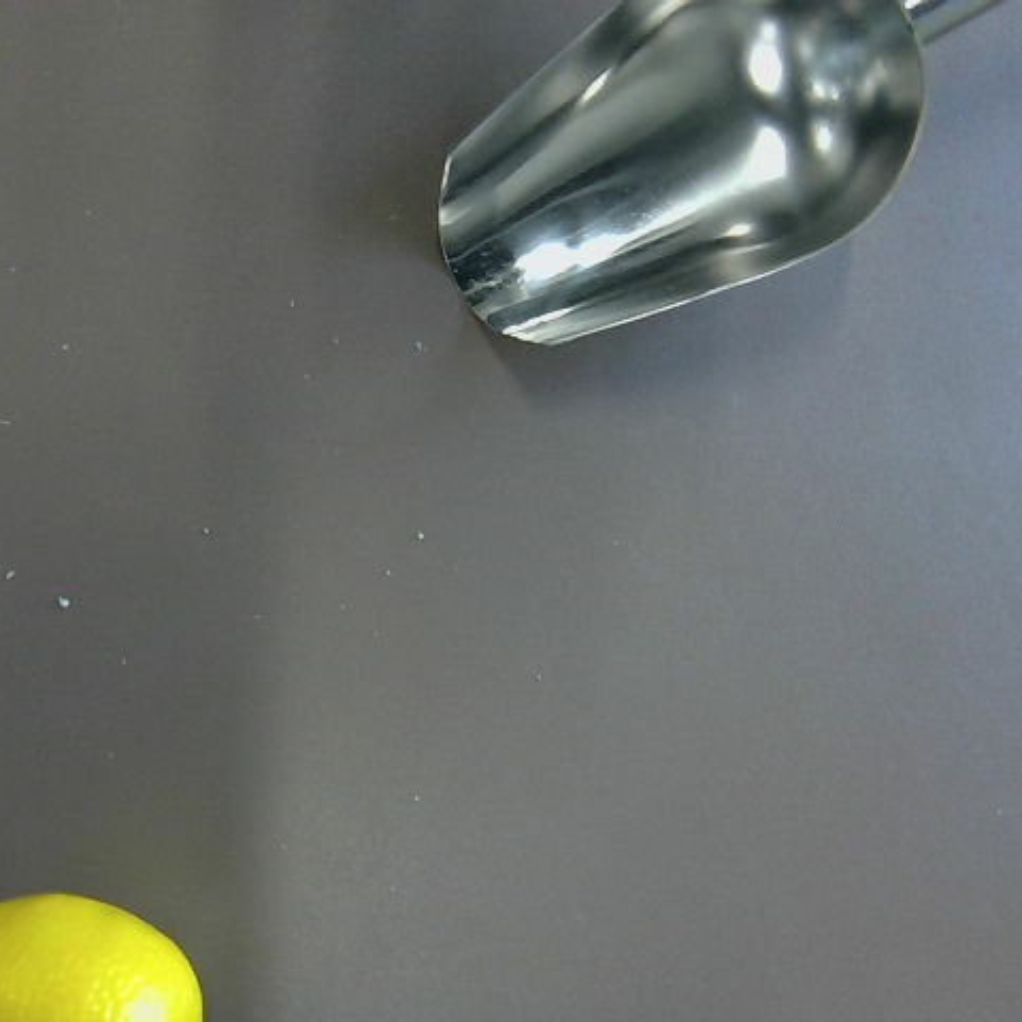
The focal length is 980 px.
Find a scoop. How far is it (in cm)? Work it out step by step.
Pixel: (678, 171)
Edge pixels: (437, 228), (920, 59)
Size in the image = sqrt((920 - 437)**2 + (228 - 59)**2) = 512 px
Real size ~ 14.9 cm
Depth = focal length * real size / size in the image = 980 * 14.9 / 512 = 28.5 cm
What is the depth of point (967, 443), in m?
0.33
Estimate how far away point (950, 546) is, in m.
0.33
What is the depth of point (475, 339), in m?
0.33
